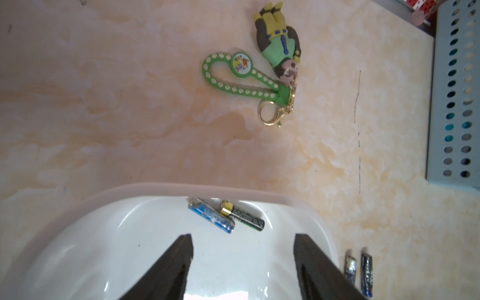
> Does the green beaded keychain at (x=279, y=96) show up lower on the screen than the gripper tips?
No.
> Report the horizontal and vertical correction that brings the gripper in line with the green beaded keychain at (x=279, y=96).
Pointing the fingers straight at the green beaded keychain at (x=279, y=96) calls for a shift of 37 mm right and 55 mm up.
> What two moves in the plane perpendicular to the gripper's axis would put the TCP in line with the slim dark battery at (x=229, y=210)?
Aligning the claw with the slim dark battery at (x=229, y=210) in the end effector's frame takes 11 mm left and 22 mm down.
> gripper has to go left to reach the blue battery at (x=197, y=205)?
yes
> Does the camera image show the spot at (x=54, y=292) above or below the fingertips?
In the camera image, the spot at (x=54, y=292) is below the fingertips.
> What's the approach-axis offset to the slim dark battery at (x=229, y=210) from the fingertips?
Along the tool axis, the slim dark battery at (x=229, y=210) sits beyond the tool tip by 44 mm.
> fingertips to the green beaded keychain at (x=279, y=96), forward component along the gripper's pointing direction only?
For the fingertips to be even with the green beaded keychain at (x=279, y=96), the arm must advance 111 mm.
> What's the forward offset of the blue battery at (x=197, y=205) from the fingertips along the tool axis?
In the gripper's forward direction, the gap from the tips to the blue battery at (x=197, y=205) measures 40 mm.
